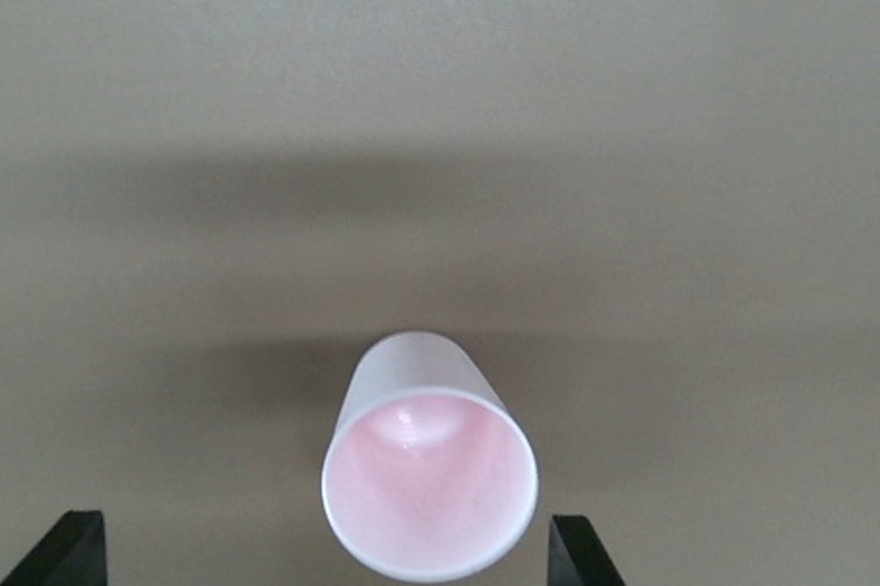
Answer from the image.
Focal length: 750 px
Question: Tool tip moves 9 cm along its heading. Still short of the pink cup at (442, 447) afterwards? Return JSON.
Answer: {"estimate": true}

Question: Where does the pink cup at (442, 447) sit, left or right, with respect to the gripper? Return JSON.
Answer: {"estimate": "right"}

